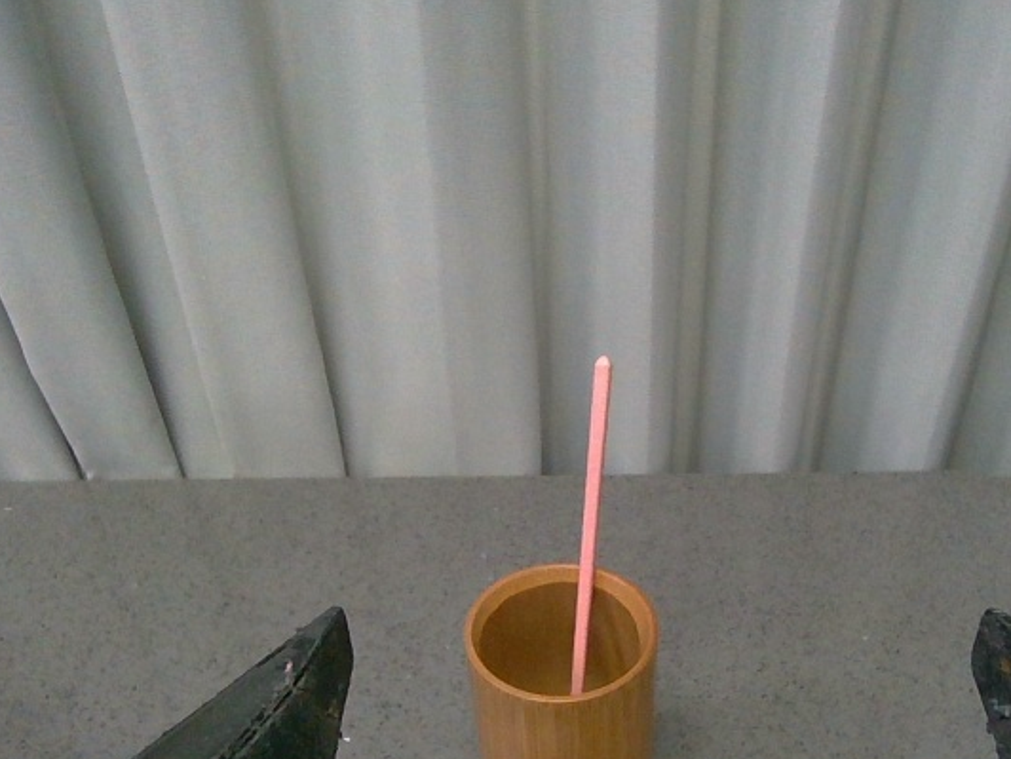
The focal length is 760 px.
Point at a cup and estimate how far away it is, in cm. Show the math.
Position in the image: (567, 758)
Edge pixels: (477, 726), (652, 726)
Size in the image = 652 − 477 = 175 px
Actual size ≈ 7.3 cm
Distance = focal length × actual size ÷ size in the image = 760 × 7.3 ÷ 175 = 31.7 cm
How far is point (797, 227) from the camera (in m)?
0.57
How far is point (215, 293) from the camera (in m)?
0.56
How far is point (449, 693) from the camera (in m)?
0.45
